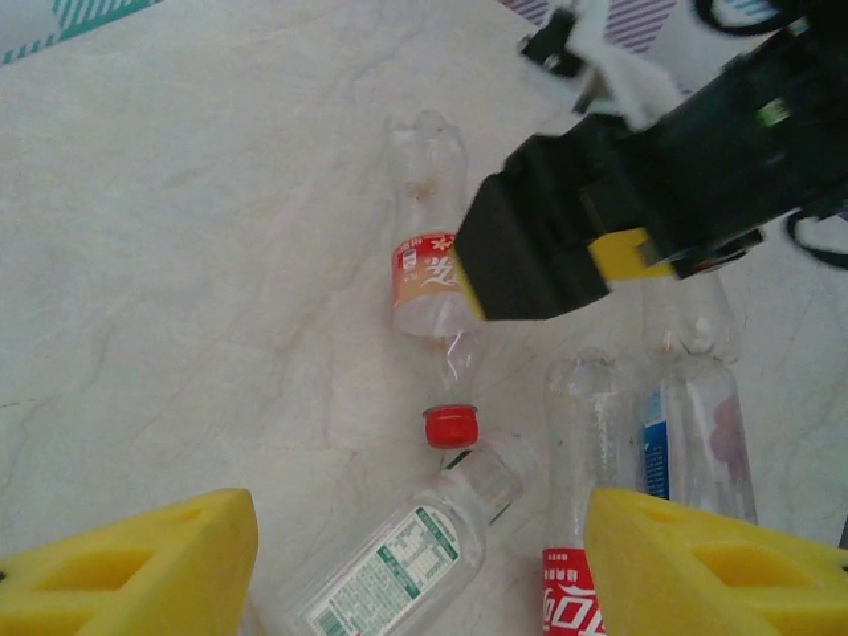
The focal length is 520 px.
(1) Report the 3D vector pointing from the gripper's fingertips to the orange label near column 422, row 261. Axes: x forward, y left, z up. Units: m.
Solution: (0.229, -0.003, 0.071)
